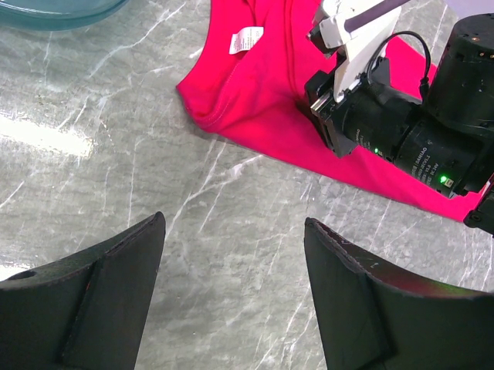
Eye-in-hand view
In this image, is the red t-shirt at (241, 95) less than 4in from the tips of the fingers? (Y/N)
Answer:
N
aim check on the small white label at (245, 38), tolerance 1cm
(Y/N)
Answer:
N
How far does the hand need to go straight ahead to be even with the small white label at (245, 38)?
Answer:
244mm
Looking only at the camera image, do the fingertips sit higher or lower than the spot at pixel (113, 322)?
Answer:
higher
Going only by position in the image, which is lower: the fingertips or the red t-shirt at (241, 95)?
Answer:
the fingertips
